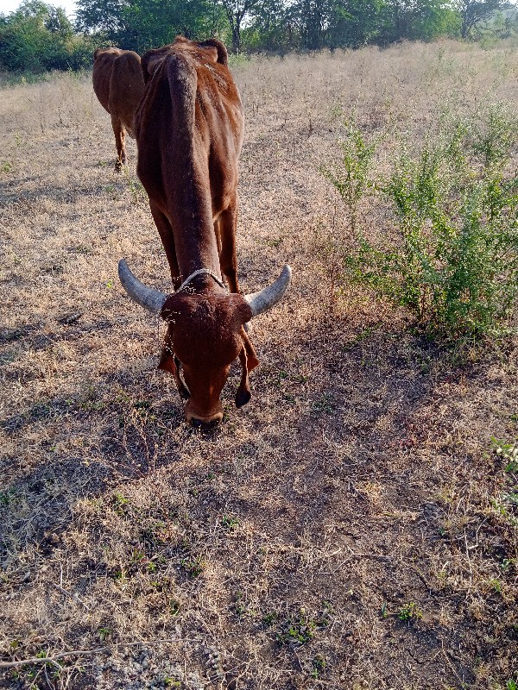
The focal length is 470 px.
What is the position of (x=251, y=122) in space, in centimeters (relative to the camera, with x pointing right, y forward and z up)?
(-19, 1209, 571)

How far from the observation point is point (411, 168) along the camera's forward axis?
4652 millimetres

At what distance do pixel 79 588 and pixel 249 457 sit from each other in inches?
56.1

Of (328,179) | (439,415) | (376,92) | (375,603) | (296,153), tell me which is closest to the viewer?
(375,603)

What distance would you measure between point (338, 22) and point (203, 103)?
96.2 feet

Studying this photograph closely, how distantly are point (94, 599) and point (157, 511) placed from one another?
2.18ft

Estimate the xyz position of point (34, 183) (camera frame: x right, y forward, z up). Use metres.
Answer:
(-4.43, 9.27, 3.19)

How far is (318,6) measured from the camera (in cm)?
2745

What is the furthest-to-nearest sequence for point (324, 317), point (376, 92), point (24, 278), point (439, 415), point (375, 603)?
1. point (376, 92)
2. point (24, 278)
3. point (324, 317)
4. point (439, 415)
5. point (375, 603)

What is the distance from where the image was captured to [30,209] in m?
8.07

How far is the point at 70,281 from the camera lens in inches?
234

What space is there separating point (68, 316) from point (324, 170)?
3586mm

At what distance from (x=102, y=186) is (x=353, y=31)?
25836 mm

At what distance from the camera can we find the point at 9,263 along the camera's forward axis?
21.2 feet

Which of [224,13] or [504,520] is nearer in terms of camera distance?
[504,520]

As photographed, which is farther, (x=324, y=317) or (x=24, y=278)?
(x=24, y=278)

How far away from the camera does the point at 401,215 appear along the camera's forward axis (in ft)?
15.9

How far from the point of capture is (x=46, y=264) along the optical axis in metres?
6.39

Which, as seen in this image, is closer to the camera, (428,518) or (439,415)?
(428,518)

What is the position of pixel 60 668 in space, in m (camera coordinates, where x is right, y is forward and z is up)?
(-1.04, 2.47, -1.70)

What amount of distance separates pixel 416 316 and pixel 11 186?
325 inches

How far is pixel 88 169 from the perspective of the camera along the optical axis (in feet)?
32.1

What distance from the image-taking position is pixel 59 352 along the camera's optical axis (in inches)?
188
